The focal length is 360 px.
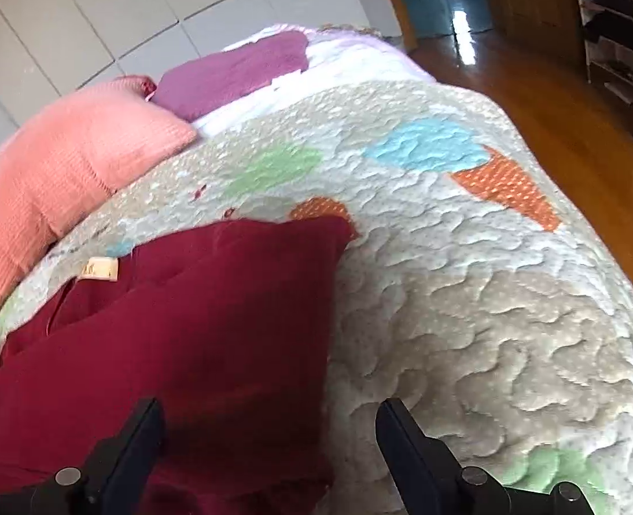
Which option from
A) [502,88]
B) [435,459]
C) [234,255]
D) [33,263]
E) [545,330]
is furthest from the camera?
[502,88]

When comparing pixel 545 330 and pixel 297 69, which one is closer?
pixel 545 330

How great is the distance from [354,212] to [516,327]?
12.6 cm

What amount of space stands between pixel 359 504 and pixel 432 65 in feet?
7.771

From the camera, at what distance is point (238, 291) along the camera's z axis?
0.159 metres

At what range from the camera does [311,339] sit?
5.58 inches

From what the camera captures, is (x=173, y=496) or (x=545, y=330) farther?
(x=545, y=330)

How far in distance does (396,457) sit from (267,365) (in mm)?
63

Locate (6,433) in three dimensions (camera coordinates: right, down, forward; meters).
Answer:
(-0.217, 0.118, 0.158)

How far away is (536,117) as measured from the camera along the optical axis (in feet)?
4.193

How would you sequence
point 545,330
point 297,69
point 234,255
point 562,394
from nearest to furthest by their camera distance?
point 562,394
point 545,330
point 234,255
point 297,69

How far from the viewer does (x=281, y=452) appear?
11.0 cm

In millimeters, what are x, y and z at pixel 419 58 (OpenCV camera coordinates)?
(721, -1332, 2057)

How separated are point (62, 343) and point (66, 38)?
207.3 centimetres

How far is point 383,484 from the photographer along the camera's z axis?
11.4 cm

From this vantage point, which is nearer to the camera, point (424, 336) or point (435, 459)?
point (435, 459)

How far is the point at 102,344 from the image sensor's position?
17.5 centimetres

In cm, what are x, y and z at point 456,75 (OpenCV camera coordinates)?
(83.0, -106.4, 176.1)

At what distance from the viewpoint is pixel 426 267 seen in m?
0.181

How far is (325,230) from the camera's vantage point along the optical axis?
0.193m

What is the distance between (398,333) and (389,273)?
37mm

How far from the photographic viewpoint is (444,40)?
7.478 feet

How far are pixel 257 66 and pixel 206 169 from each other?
0.976 feet
